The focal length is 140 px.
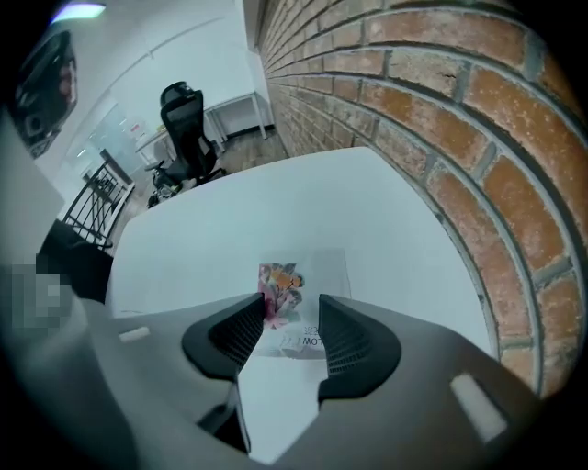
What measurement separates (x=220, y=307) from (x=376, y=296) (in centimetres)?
12.5

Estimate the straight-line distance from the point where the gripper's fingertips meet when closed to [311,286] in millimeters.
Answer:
31

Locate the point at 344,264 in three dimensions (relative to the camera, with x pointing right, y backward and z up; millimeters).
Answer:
(48, -125, -32)

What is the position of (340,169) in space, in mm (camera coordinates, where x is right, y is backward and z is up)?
(73, -200, 97)

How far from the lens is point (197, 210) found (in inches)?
7.61

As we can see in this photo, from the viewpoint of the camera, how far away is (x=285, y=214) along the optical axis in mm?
167

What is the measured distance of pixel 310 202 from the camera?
0.172 meters

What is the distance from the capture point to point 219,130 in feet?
6.843

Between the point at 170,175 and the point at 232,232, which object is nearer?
the point at 232,232

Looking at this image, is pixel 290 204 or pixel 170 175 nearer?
pixel 290 204

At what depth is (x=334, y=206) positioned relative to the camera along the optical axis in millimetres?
165

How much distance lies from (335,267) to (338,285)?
1.7 cm

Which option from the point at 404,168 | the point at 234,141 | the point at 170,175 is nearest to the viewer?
the point at 404,168

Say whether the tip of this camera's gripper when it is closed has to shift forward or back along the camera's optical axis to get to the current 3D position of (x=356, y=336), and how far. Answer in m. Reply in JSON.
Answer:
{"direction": "back", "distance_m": 0.044}

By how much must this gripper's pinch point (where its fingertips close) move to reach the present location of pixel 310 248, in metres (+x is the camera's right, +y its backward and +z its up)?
(0.024, -0.034, 0.035)

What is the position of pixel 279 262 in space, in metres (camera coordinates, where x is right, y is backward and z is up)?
(-0.014, -0.137, -0.031)

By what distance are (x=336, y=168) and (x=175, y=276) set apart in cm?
27.7

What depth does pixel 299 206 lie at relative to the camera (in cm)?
17.1

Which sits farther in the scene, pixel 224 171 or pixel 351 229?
pixel 224 171

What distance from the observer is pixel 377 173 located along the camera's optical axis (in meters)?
0.190

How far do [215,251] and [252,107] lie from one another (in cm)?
287.5

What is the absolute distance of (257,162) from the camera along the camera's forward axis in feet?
5.494

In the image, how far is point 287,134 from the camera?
1.160 meters

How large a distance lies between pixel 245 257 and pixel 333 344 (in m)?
0.116

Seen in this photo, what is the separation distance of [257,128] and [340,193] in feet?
9.643

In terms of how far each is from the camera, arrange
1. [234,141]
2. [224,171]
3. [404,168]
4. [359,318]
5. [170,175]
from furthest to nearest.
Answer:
[234,141]
[224,171]
[170,175]
[404,168]
[359,318]

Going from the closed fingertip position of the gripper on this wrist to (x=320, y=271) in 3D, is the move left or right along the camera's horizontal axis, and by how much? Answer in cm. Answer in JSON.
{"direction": "right", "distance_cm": 3.1}
